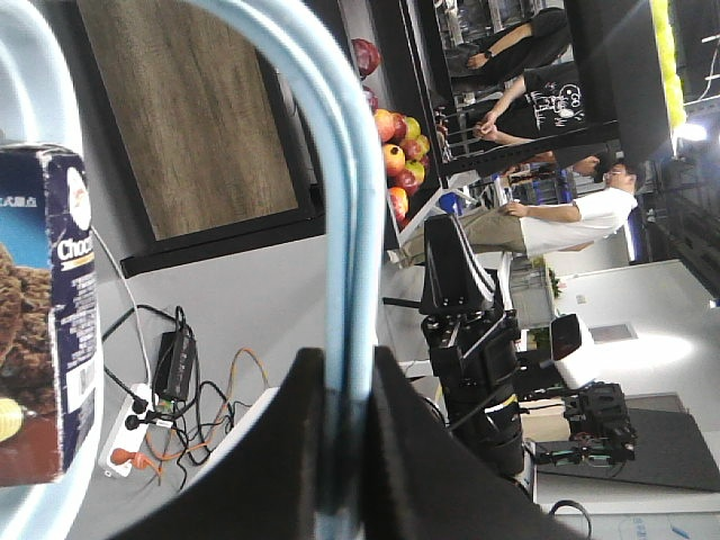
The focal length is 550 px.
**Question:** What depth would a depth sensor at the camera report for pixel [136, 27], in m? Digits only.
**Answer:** 1.2

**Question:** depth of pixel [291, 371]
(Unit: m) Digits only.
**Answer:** 0.1

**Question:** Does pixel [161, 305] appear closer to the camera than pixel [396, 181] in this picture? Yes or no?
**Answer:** No

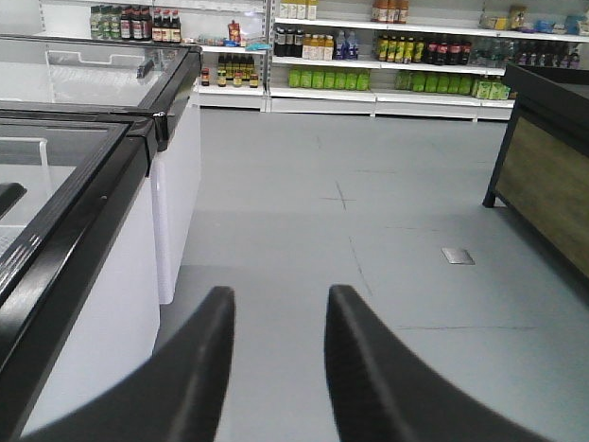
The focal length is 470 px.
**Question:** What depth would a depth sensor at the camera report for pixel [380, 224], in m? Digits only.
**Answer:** 2.3

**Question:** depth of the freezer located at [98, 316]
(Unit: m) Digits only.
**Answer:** 0.6

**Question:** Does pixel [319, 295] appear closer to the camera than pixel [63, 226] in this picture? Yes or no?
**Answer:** No

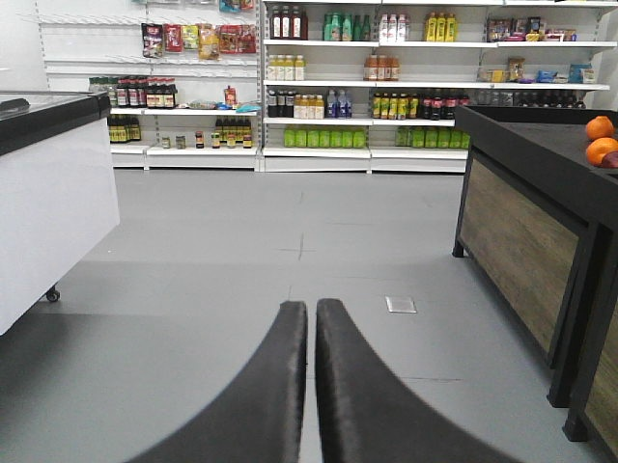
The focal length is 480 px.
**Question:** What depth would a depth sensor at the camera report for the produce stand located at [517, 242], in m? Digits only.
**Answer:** 1.7

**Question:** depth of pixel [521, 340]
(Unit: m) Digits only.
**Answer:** 1.7

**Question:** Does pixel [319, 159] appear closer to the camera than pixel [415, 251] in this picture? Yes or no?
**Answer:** No

